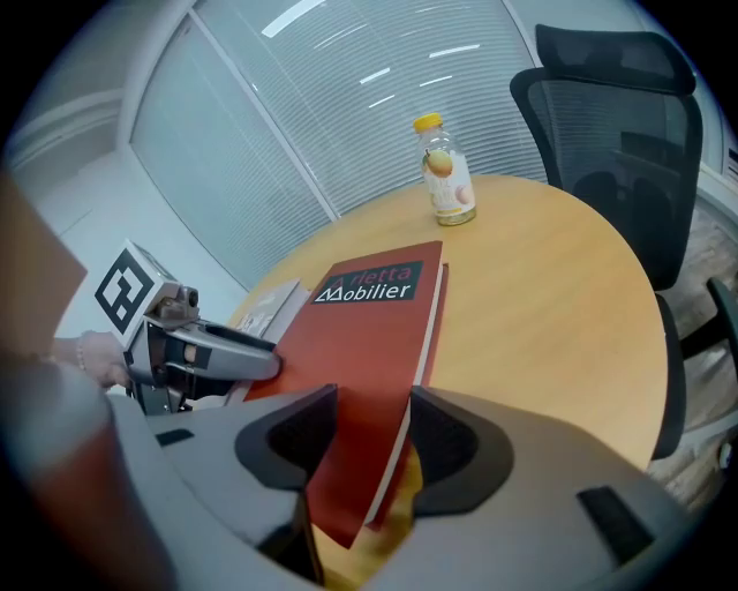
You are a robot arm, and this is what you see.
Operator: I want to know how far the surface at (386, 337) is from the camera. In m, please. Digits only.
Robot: 0.125
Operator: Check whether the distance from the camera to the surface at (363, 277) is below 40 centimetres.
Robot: Yes.
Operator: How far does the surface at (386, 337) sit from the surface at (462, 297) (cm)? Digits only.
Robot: 9.3
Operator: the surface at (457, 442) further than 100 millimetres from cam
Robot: No.
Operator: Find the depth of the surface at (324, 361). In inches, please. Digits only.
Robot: 5.2
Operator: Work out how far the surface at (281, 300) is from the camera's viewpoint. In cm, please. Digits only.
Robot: 27.1
